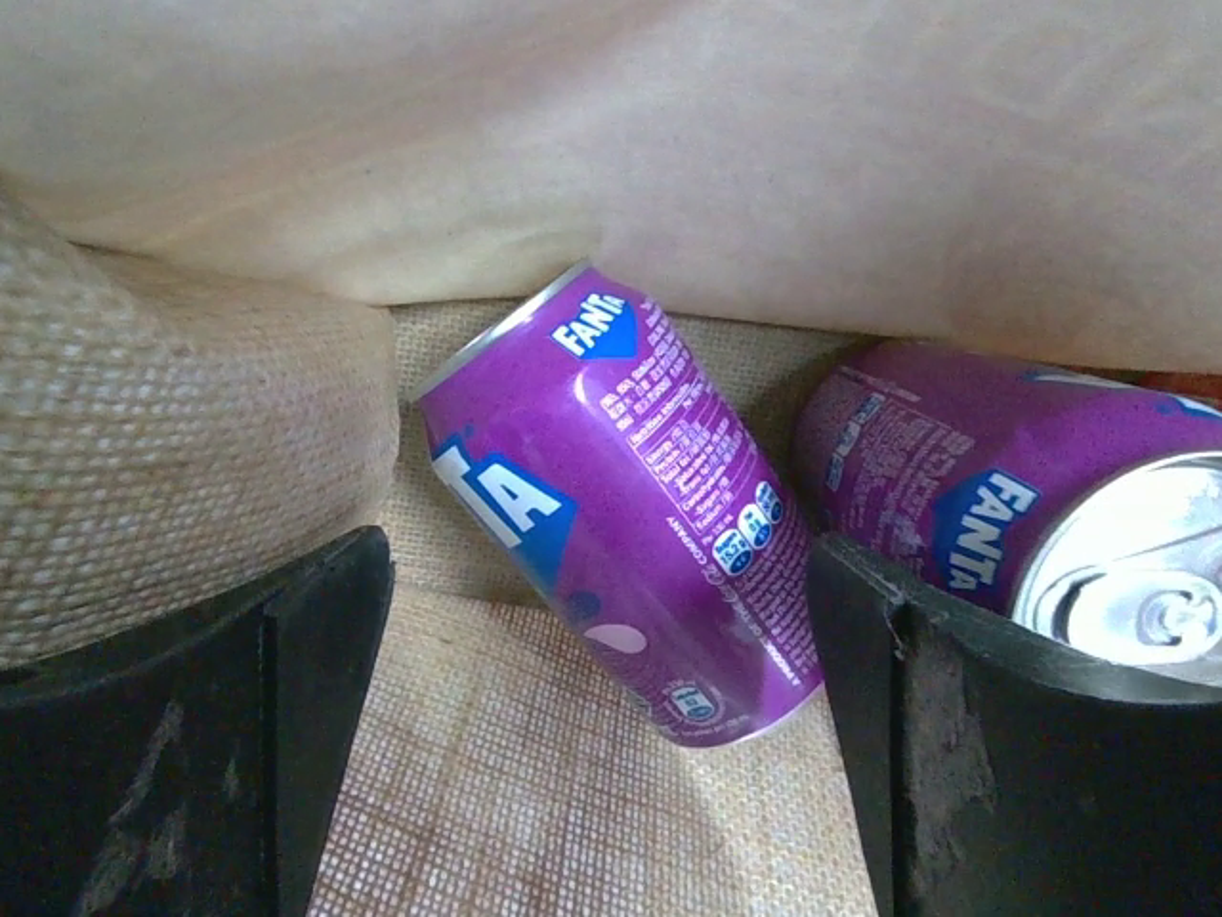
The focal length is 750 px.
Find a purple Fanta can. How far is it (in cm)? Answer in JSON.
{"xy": [583, 438], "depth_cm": 14.9}
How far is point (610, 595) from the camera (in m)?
0.16
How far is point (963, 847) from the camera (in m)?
0.08
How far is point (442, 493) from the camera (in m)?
0.22
